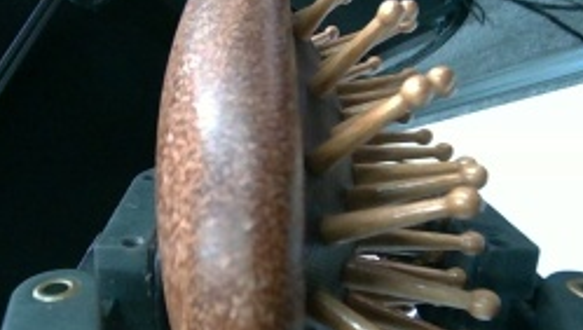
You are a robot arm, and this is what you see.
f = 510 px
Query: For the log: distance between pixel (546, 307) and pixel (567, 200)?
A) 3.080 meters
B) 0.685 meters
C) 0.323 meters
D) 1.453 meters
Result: C
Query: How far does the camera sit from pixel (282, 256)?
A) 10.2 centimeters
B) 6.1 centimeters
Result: B
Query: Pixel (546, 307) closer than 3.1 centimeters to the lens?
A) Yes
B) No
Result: B
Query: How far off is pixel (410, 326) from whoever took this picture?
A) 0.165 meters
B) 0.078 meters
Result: B
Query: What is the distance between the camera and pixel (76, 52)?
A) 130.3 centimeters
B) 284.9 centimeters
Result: A
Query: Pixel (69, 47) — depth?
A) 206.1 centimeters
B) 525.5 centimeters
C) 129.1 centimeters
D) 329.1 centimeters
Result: C
